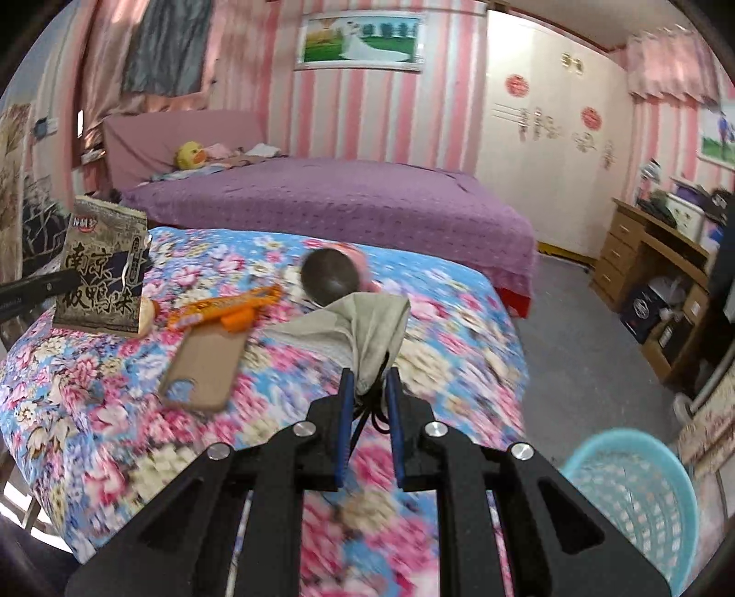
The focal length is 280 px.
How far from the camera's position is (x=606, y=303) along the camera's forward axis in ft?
4.933

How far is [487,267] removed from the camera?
97.1 centimetres

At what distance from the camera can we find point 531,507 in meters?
0.043

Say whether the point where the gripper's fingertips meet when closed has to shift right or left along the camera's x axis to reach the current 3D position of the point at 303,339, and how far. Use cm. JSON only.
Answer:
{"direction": "left", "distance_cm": 3.6}

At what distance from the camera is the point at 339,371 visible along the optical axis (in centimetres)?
25.6

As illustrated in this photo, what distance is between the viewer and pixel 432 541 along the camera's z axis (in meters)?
0.127

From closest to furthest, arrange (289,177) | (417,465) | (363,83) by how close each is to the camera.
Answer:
1. (417,465)
2. (289,177)
3. (363,83)

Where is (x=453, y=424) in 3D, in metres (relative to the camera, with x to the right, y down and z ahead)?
(0.071, 0.101, 0.211)

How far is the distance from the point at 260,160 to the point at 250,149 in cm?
57.3

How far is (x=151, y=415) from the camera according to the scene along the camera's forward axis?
179mm

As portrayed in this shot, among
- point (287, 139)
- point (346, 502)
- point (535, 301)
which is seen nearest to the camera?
point (346, 502)

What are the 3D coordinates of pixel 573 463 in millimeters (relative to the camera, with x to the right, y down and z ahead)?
(644, 505, 599)

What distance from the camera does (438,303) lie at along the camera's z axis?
0.353 m

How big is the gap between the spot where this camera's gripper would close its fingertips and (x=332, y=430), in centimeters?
5.1

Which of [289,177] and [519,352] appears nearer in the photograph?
[519,352]

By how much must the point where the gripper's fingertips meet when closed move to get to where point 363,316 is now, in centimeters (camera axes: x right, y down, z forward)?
(-0.4, -2.8, 2.9)

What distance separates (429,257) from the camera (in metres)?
0.460

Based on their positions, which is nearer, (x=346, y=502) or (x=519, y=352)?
(x=346, y=502)

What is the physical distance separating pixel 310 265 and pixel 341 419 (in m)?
0.265

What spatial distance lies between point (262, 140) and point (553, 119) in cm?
290.1

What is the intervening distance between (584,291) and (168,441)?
7.483 ft

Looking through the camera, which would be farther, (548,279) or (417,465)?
(548,279)

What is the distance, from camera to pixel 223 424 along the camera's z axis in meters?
0.191

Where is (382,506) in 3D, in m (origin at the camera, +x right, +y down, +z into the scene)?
(0.009, 0.134, 0.149)

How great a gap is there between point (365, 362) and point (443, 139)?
290.7 cm

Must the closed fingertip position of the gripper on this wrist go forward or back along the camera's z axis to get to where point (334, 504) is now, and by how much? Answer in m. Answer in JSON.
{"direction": "forward", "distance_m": 0.020}

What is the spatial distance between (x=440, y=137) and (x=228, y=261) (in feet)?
8.869
